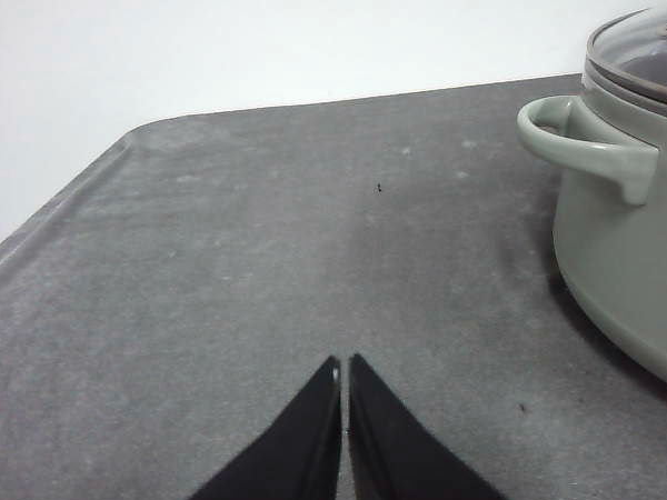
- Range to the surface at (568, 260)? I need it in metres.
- 0.272 m.
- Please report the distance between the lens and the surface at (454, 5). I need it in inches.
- 25.5 in.
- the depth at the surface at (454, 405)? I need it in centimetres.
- 25.7 cm.
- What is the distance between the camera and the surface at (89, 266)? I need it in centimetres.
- 42.6 cm.
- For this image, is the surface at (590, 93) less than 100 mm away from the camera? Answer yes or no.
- No.
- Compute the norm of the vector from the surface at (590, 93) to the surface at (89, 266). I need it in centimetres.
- 38.4 cm.
